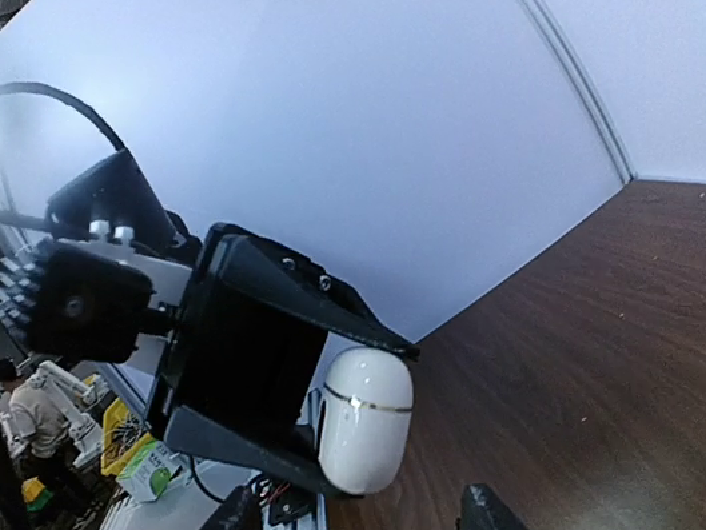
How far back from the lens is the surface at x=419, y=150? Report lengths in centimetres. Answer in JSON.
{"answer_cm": 72.6}
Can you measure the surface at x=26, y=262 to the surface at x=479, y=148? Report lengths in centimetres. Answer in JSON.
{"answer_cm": 72.7}
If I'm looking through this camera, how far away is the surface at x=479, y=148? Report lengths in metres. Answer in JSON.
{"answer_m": 0.737}
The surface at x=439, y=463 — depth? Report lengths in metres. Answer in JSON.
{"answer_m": 0.443}
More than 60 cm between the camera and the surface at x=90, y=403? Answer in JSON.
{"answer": true}
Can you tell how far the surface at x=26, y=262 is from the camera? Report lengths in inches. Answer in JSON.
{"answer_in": 4.4}
